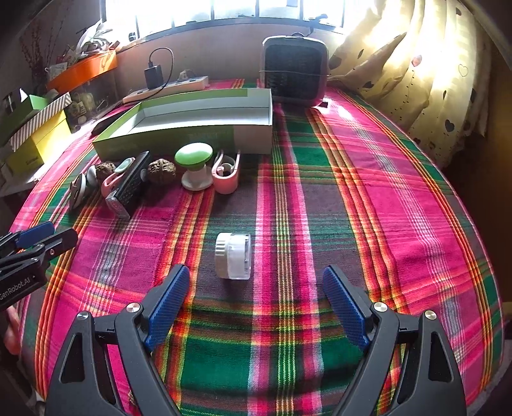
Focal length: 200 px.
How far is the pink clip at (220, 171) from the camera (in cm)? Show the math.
Real size ~ 2.3 cm
Opposite edges: (211, 171), (238, 173)
Size in the image = sqrt((238 - 211)**2 + (173 - 171)**2) = 27 px
Depth = focal length * real size / size in the image = 200 * 2.3 / 27 = 17.0 cm
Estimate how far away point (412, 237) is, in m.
0.13
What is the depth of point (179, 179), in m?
0.18
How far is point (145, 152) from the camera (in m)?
0.17
